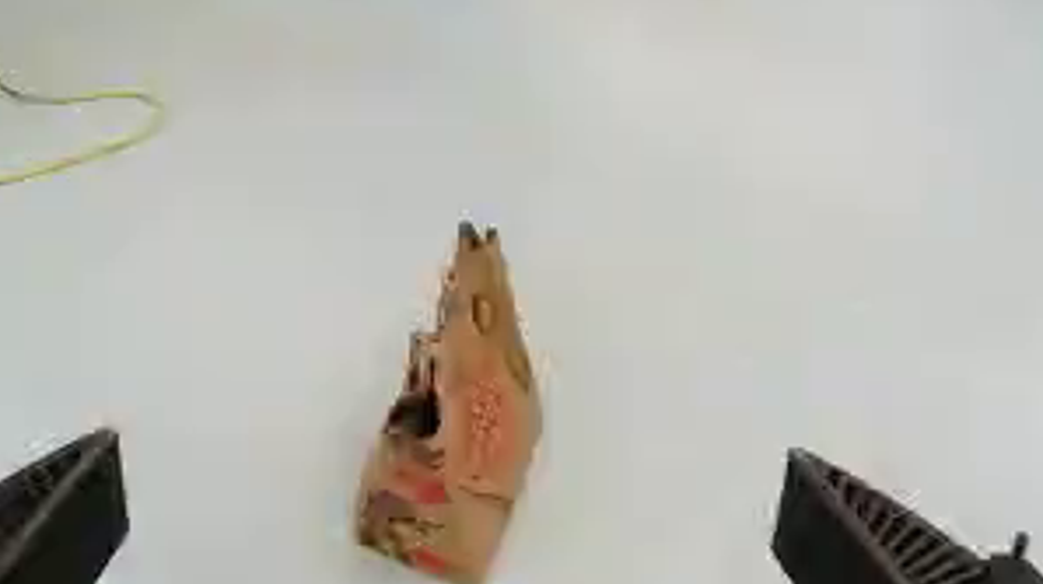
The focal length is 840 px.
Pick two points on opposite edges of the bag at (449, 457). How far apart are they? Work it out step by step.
Actual size ≈ 37.4 cm
Opposite edges: (411, 564), (509, 294)
Size in the image = √((509 - 411)² + (564 - 294)²) = 287 px
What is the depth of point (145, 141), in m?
1.902
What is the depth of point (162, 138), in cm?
191.5
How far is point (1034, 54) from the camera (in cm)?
233.8
